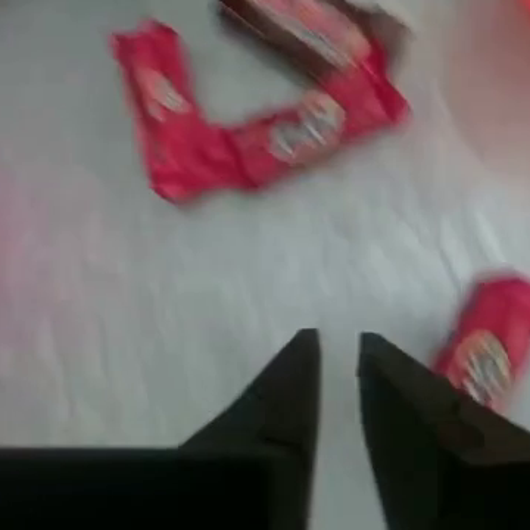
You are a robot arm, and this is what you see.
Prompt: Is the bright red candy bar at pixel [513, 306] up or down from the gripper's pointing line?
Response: down

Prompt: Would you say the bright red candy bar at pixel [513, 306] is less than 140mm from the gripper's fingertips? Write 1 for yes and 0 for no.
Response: 1

